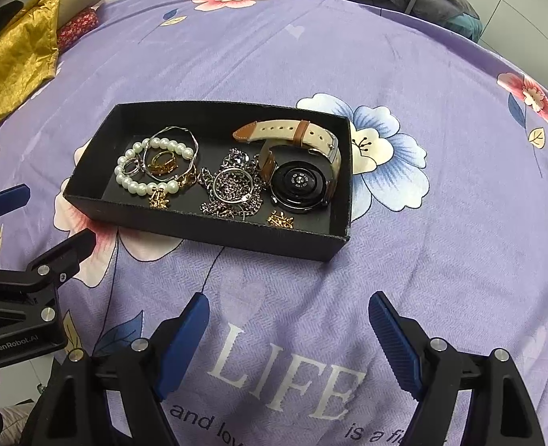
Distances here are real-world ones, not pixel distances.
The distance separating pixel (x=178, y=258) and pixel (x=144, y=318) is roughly 50 mm.
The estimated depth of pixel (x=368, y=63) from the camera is 245 mm.
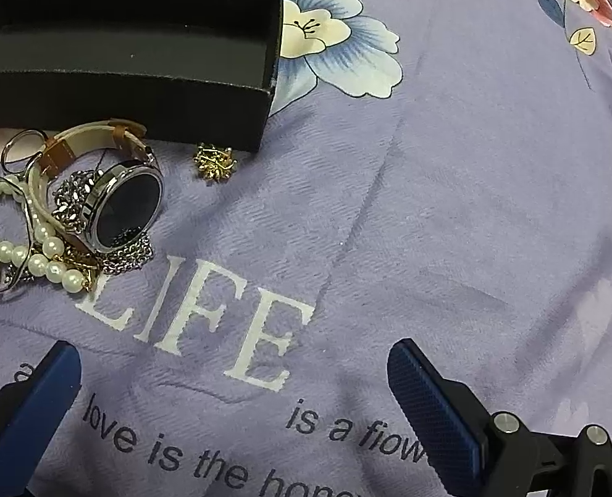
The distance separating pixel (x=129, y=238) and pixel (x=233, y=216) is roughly 45 mm.
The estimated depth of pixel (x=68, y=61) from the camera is 171 mm.
